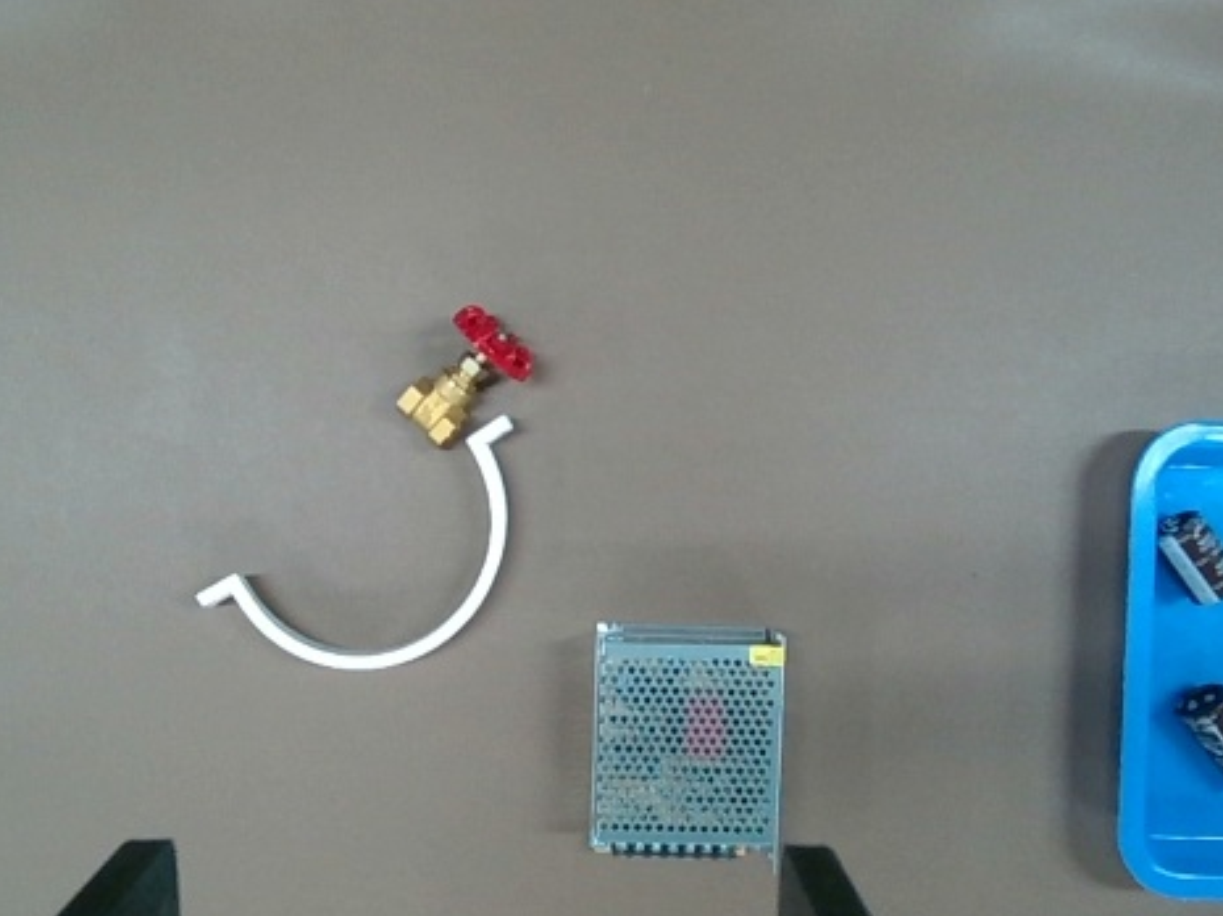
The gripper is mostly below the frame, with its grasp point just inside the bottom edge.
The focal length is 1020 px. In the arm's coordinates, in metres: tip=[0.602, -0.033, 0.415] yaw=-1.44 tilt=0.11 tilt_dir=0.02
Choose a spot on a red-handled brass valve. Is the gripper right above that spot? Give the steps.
Red-handled brass valve: at (437, 398)
Going straight down, the gripper lands at: (518, 637)
Gap right in the picture ≈ -0.041 m
Gap up in the picture ≈ 0.133 m
Picture right, in the arm's axes = (cos(yaw), sin(yaw)) = (cos(-1.44), sin(-1.44)) = (0.130, -0.991)
Picture up, in the arm's axes = (-sin(yaw), cos(yaw)) = (0.991, 0.130)
Move = gap right × picture right + gap up × picture up = -0.041 × (0.130, -0.991) + 0.133 × (0.991, 0.130) = (0.126, 0.058) m
Goal = tip + move = (0.602, -0.033) + (0.126, 0.058) = (0.728, 0.025) m
Distance to move = √(0.126² + 0.058²) = 0.139 m
Lined up (within 0.02 m)? 0.139 ≥ 0.02, so no
